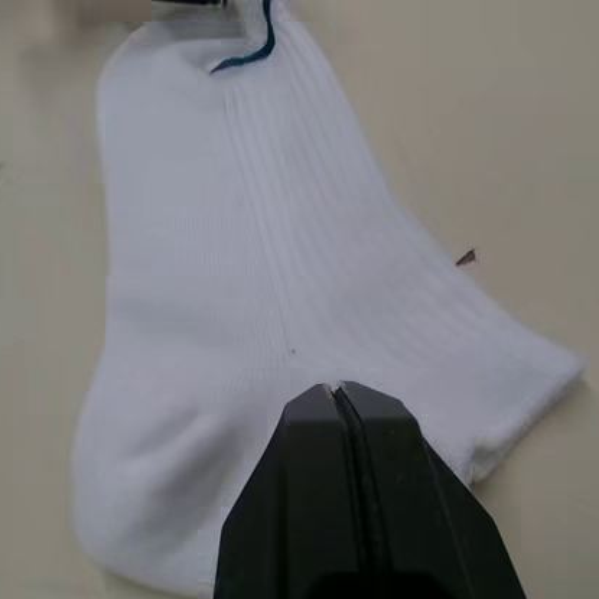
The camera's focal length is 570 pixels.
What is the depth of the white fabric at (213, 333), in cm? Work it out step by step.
True size ≈ 9.8 cm
Endpoints: (75, 447), (387, 190)
Apparent size = sqrt((387 - 75)^2 + (447 - 190)^2) = 404 px
Depth = focal length * true size / apparent size = 570 * 9.8 / 404 = 13.8 cm
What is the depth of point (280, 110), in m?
0.173
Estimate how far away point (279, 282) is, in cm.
13.3
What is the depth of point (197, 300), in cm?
13.2
